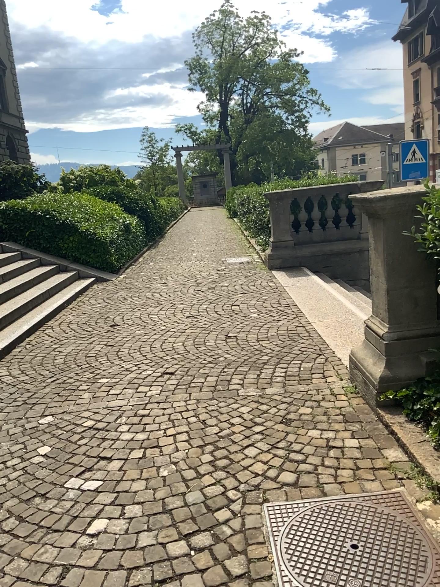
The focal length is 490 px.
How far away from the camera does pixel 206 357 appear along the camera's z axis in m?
4.48

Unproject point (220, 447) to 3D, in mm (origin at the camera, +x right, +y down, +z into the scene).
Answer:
(6, 965, 2943)

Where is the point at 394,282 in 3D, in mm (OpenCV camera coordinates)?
(1149, -33, 3199)

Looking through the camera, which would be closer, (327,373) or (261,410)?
(261,410)

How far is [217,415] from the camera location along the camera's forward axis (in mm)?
3365

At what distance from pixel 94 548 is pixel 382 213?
2476mm

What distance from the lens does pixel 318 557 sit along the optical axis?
201cm

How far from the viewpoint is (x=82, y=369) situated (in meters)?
4.64

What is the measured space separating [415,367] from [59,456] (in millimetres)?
2344

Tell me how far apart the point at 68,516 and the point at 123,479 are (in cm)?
36

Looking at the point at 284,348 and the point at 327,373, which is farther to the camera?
the point at 284,348

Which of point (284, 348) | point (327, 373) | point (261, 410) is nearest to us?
point (261, 410)

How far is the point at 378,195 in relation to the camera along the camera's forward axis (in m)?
3.11

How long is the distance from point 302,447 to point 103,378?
2.08 m

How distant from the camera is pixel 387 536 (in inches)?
82.0

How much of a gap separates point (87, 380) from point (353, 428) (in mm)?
2362

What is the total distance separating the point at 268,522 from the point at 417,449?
0.98 metres

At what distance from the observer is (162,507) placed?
2.42 meters

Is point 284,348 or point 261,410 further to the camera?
point 284,348

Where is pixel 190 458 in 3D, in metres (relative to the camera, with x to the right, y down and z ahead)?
(-0.17, 1.00, 2.84)

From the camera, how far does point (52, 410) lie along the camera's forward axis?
373cm

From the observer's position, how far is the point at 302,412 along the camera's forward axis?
3.30 m

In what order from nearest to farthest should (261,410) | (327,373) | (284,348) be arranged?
(261,410) → (327,373) → (284,348)
